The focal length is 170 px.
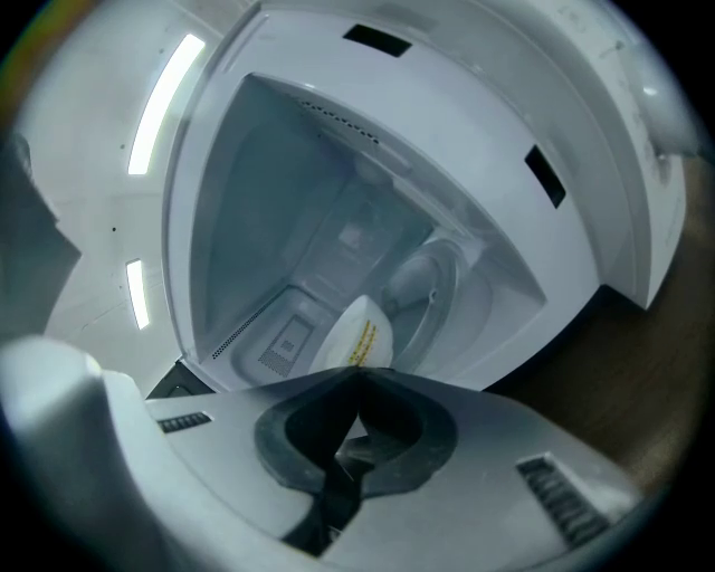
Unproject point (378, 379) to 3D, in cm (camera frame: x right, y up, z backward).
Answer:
(1.0, -5.3, -8.9)

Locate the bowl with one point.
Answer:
(360, 333)

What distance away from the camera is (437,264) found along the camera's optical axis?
177 mm

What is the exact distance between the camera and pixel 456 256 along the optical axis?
5.95 inches

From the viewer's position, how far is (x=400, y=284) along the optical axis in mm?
237

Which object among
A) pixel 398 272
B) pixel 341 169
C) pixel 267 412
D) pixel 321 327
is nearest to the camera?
pixel 267 412

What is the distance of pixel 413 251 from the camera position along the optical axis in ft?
0.880

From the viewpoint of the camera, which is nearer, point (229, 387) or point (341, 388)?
point (341, 388)

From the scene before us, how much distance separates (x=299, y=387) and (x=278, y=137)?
0.145 meters

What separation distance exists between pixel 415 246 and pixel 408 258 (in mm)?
43

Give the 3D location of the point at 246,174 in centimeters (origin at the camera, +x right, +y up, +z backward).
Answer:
(-6.9, 6.8, -8.0)

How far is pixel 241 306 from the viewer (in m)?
0.216

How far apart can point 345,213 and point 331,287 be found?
6.67 inches

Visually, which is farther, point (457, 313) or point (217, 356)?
point (217, 356)

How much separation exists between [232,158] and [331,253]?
292 mm

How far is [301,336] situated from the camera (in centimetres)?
32.4

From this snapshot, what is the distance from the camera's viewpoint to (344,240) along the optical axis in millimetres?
340

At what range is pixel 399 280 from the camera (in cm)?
24.9
